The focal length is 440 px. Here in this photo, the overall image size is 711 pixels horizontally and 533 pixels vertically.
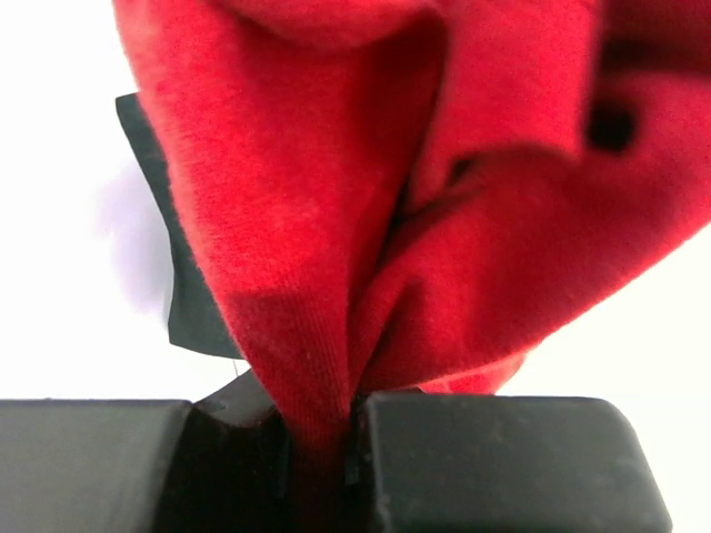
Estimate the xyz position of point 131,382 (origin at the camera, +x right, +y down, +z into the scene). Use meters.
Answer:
(-0.180, 0.090, 0.355)

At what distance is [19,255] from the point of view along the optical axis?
283 mm

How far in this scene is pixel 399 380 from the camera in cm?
9.1

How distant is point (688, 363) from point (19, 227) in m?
0.461

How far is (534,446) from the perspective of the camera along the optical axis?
3.2 cm

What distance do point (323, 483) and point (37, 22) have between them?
375 mm

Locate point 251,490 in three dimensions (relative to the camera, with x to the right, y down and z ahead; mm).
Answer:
(-14, 32, 63)

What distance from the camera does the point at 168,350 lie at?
393 mm

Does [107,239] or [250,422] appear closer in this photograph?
[250,422]

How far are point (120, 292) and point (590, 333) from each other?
0.363 m

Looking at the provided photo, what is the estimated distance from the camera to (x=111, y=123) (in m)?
0.350

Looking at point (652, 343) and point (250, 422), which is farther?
point (652, 343)

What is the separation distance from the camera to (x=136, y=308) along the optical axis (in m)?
0.364

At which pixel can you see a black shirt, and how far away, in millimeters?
(183, 279), 364 millimeters

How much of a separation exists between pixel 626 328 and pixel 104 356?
0.387 meters

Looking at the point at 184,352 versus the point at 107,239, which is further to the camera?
the point at 184,352

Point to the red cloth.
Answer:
[334, 222]

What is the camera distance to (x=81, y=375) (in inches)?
12.41

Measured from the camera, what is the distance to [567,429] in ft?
0.106
